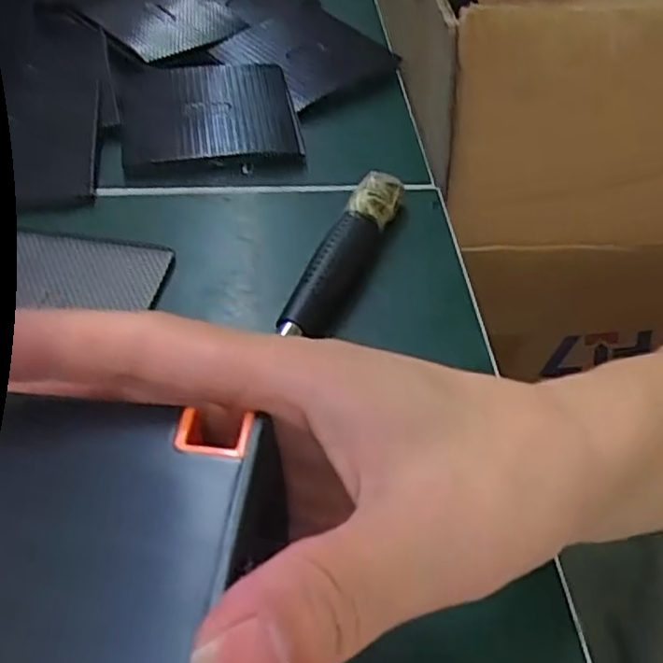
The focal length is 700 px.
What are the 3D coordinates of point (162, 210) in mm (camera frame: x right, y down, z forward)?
(-97, -69, 403)

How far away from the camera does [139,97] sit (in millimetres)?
457

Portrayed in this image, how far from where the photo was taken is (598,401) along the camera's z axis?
0.199m

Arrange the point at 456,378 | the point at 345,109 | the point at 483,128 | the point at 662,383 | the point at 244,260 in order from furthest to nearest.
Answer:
1. the point at 345,109
2. the point at 483,128
3. the point at 244,260
4. the point at 662,383
5. the point at 456,378

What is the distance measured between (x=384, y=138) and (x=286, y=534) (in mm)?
337

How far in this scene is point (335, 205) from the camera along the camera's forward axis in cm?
41.8

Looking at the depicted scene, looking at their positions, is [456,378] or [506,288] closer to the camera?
[456,378]

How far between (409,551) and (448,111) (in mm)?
315

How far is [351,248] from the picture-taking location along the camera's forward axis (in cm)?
37.2

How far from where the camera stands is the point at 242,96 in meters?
0.451

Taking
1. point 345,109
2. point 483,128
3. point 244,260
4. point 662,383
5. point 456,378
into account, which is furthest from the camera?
point 345,109

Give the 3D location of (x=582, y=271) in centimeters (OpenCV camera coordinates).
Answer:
(17.8, -4.3, 50.0)

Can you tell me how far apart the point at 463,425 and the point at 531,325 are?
385 mm

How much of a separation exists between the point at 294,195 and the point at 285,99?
87mm

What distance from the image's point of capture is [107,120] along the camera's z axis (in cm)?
44.1

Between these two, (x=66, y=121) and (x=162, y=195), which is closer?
(x=162, y=195)

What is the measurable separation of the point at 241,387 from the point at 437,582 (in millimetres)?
61

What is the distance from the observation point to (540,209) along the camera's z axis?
47.9 centimetres

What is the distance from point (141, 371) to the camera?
0.532ft

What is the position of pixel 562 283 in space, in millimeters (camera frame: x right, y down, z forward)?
(166, -34, 505)

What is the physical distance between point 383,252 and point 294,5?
280 millimetres

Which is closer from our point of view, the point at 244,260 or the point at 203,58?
the point at 244,260

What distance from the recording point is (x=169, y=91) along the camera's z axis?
455 millimetres
